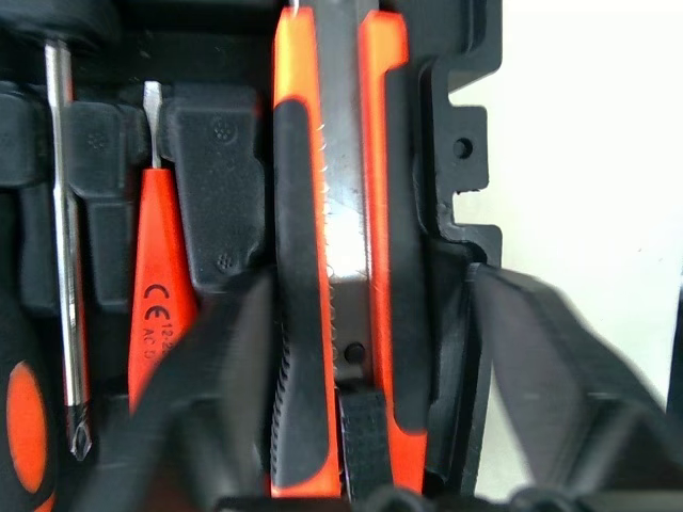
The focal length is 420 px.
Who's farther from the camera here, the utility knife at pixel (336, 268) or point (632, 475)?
The utility knife at pixel (336, 268)
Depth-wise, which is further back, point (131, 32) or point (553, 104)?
Point (553, 104)
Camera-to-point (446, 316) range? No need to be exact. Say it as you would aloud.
One hundred three millimetres
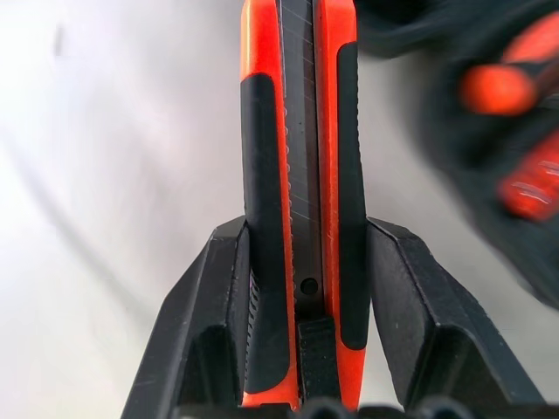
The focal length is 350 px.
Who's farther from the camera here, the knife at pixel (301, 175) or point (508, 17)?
Point (508, 17)
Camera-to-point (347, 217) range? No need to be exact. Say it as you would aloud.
Ninety-two millimetres
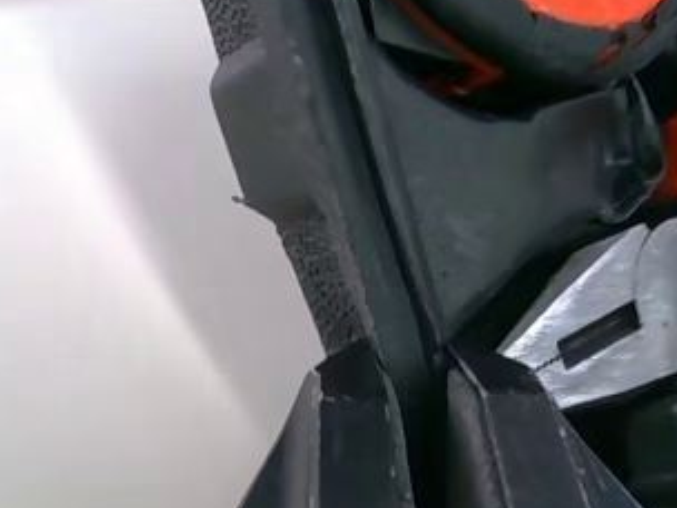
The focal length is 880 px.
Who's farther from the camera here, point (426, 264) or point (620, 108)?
Point (620, 108)
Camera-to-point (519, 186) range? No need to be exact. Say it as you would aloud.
One hundred seven millimetres
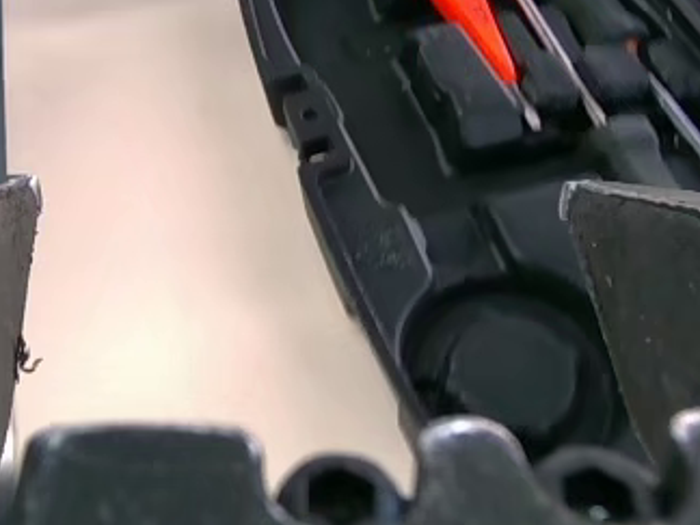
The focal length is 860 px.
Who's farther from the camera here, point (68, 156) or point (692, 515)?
Point (68, 156)
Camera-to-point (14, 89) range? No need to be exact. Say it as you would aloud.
Two hundred sixty-two millimetres
